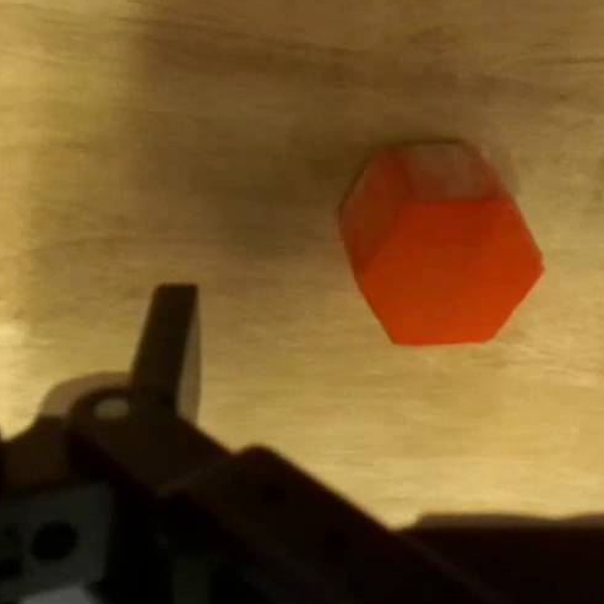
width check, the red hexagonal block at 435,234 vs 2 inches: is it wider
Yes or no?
no
